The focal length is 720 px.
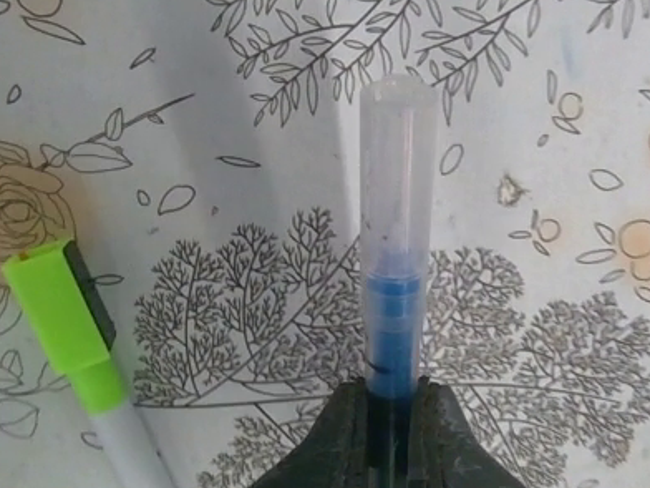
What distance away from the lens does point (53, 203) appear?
151 millimetres

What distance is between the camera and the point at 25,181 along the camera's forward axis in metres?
0.15

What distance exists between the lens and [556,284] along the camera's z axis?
0.17 m

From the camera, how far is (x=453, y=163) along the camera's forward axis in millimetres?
159

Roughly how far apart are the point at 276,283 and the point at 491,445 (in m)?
0.07

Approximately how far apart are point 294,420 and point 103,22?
3.64 inches

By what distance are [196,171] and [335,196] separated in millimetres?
29

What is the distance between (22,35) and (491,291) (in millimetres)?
110

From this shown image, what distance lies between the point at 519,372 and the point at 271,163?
0.257ft

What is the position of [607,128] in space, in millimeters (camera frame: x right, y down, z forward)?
(66, -27, 162)

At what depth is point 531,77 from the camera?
6.21 inches

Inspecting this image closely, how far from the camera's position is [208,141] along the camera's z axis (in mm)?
153

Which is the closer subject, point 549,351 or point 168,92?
point 168,92

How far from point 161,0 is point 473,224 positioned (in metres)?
0.08

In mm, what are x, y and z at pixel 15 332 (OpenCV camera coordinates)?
(-64, 19, 155)

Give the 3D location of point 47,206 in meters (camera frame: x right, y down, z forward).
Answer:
(-0.055, -0.007, 0.151)

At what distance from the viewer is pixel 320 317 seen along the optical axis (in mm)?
163

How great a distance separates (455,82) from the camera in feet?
0.51

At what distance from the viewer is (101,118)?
0.15 meters
